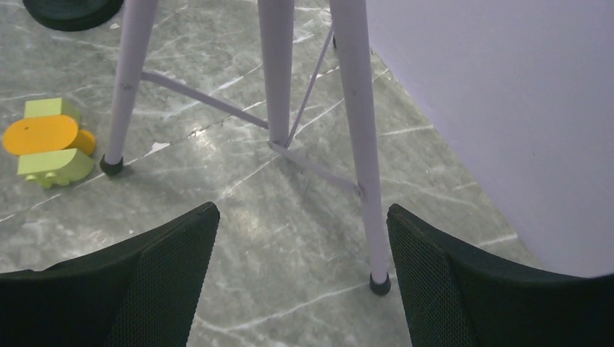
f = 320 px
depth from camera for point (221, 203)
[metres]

Approximately 0.319 metres.

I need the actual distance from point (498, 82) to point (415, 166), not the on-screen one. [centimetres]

Approximately 11.6 centimetres.

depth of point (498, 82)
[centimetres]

Approximately 28.3 centimetres.

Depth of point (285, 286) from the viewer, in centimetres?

Approximately 29.7 centimetres.

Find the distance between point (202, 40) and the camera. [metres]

Approximately 0.385 metres.

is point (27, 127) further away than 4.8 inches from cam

Yes.

